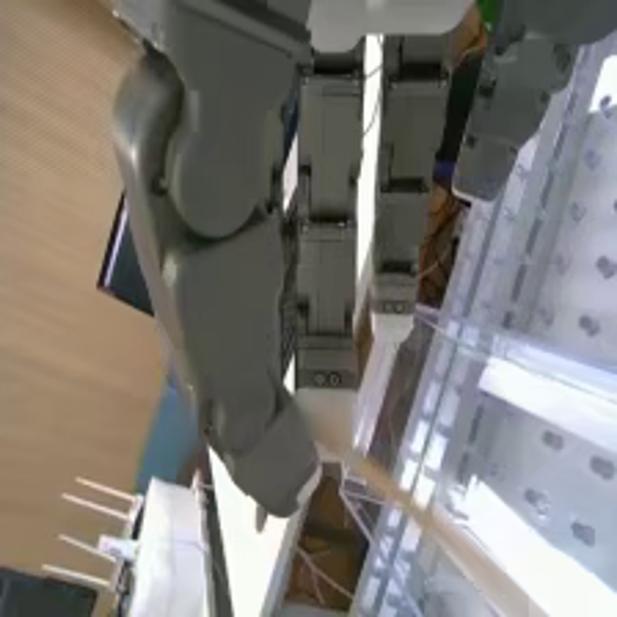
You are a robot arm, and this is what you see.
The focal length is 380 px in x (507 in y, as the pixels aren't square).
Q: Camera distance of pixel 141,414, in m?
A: 2.45
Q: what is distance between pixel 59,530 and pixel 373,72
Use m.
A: 2.78
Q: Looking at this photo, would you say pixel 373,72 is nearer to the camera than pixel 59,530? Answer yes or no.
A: yes
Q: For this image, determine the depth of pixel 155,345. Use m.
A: 2.43
